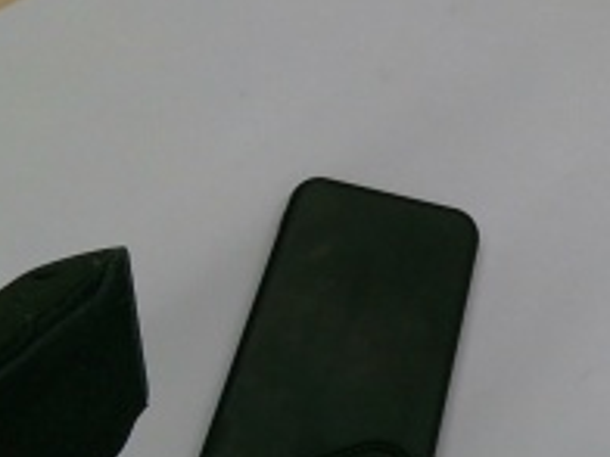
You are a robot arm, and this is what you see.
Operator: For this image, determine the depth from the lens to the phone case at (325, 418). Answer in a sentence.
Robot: By my estimate, the phone case at (325, 418) is 23.3 cm from the camera.
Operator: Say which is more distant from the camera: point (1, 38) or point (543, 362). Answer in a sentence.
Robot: Measured from the camera, the farther of point (1, 38) and point (543, 362) is point (1, 38).
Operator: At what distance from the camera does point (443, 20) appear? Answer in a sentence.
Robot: From the viewpoint of this photo, point (443, 20) is 32.9 cm away.
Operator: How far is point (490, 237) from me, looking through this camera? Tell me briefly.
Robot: The image puts point (490, 237) at a depth of 27.3 cm.
